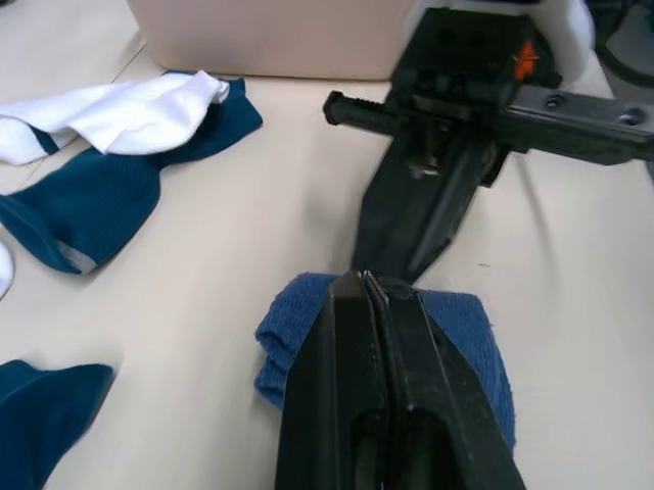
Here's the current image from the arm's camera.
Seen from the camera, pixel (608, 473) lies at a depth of 14.0 cm.
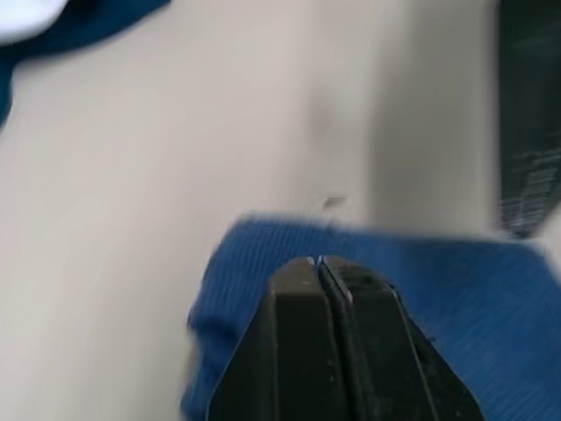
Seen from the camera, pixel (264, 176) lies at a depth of 18.9 cm.
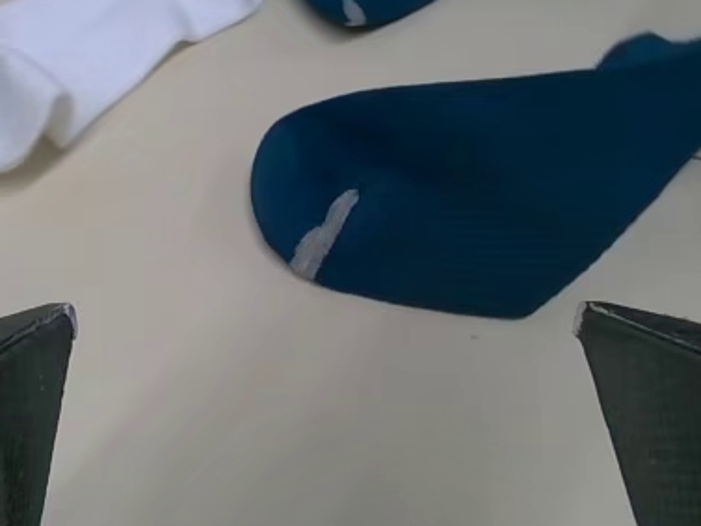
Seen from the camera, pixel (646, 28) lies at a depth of 33.8 cm.
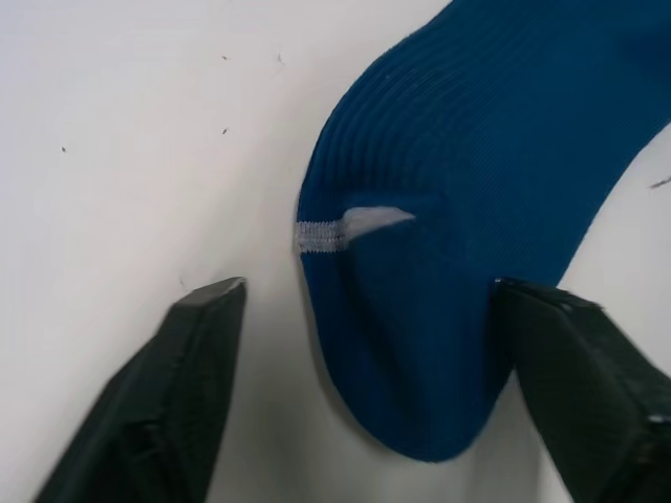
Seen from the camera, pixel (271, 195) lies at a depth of 10.8 cm.
